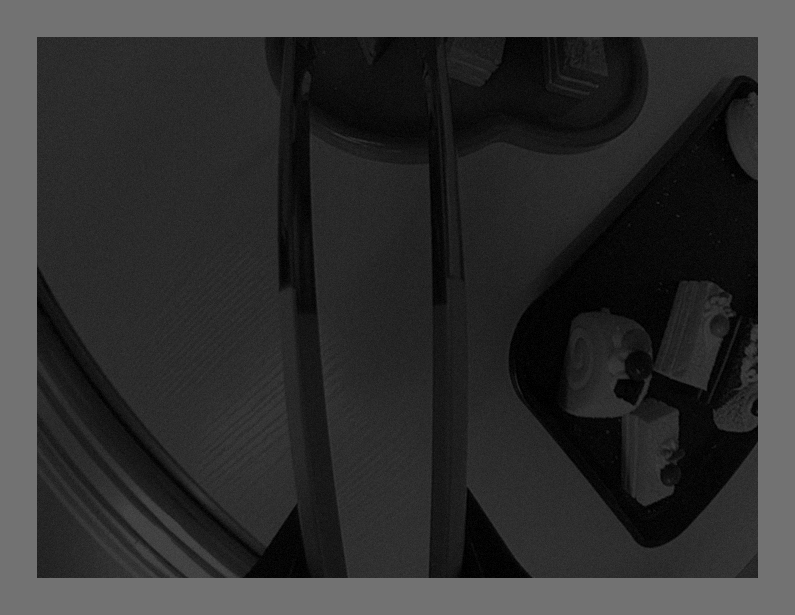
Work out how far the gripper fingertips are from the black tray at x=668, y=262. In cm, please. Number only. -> 24
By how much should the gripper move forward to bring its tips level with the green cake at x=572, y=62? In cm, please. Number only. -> 15
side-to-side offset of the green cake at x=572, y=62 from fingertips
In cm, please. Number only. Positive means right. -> 10
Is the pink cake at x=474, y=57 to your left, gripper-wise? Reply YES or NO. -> NO
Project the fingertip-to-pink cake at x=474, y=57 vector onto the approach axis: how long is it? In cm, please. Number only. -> 15
